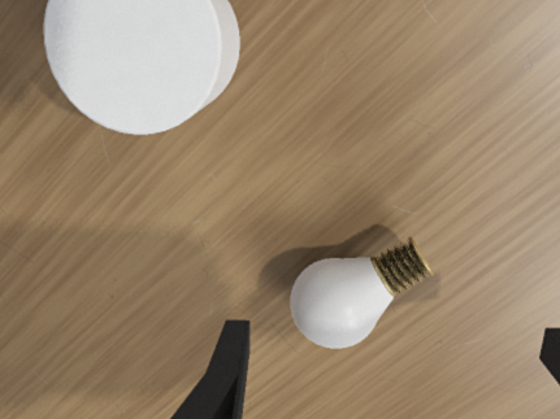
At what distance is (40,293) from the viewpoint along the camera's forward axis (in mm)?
185

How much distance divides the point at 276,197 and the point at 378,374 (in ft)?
0.248

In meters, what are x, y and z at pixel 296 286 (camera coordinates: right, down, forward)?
(0.005, 0.024, 0.161)

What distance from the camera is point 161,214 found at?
173 millimetres

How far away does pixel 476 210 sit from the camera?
0.550ft

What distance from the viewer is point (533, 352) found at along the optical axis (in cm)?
18.3

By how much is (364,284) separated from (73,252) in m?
0.100

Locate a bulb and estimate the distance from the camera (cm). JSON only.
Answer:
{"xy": [352, 293], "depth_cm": 15.2}

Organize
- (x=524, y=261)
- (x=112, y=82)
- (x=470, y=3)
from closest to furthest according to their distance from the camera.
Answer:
1. (x=112, y=82)
2. (x=470, y=3)
3. (x=524, y=261)

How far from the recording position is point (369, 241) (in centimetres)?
17.3

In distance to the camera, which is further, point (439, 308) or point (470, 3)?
point (439, 308)

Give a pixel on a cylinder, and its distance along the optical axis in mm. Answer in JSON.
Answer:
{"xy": [139, 44], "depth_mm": 122}

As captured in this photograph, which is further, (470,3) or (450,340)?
(450,340)

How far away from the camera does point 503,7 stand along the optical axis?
0.148 metres

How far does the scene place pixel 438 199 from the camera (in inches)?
6.57

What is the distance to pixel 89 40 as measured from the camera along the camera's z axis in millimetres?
122

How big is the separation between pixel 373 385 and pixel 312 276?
0.060 m

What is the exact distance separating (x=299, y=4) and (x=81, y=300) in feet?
0.407

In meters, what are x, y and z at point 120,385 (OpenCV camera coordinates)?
(-0.061, 0.067, 0.197)
